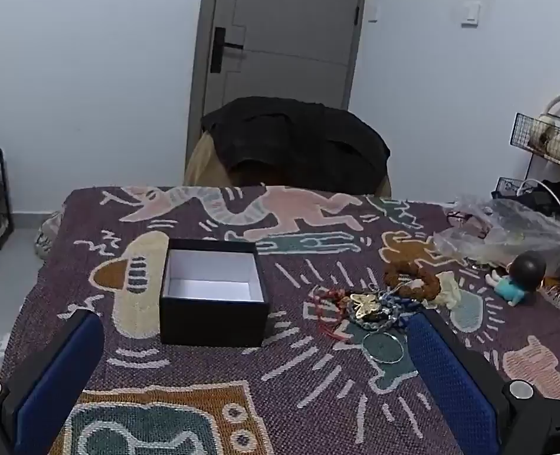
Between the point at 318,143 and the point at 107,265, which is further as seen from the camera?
the point at 318,143

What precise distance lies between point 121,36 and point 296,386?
1.745 m

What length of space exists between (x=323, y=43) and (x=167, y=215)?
160.6 centimetres

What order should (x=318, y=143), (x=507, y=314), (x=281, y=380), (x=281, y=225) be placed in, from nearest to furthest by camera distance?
(x=281, y=380) < (x=507, y=314) < (x=281, y=225) < (x=318, y=143)

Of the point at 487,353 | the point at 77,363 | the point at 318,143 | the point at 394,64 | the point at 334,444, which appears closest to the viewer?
the point at 77,363

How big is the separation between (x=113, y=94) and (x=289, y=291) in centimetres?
158.0

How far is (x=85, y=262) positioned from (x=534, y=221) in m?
0.748

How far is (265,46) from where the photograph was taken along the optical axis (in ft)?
5.580

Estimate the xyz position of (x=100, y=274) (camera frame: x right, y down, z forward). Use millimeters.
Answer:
(-223, 62, 413)

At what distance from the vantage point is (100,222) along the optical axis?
1.707 feet

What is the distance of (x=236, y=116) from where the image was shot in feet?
2.828

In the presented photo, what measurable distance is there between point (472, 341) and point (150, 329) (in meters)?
0.389

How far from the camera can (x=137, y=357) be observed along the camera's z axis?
0.316m

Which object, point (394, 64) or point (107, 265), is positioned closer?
point (107, 265)

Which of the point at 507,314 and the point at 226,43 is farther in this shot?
the point at 226,43

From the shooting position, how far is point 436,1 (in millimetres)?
1218

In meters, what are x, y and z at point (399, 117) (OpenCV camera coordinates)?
(0.561, -0.501, 1.564)

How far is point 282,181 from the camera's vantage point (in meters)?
0.893

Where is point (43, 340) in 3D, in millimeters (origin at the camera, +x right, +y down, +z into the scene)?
(-232, 117, 293)

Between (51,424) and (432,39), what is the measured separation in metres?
1.645

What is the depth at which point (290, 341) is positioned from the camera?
1.242ft

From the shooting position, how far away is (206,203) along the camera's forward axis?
0.640 meters

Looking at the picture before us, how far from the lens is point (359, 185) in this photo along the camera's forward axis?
879 mm
